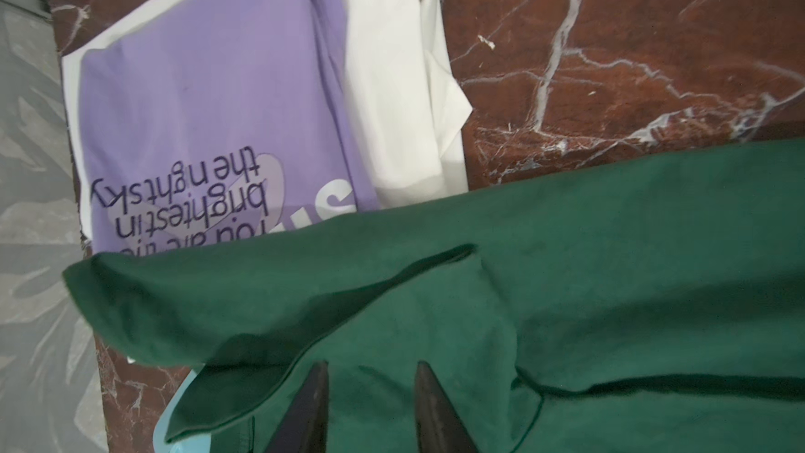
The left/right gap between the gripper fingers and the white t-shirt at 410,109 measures 2.5 centimetres right.
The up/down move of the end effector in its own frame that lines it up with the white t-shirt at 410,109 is 5.5 centimetres up.
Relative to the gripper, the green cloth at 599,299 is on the right.
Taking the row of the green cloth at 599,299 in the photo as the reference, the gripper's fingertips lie below it.
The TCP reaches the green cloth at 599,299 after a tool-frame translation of 12.7 centimetres right, 3.1 centimetres down and 6.6 centimetres forward.
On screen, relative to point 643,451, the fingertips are higher.
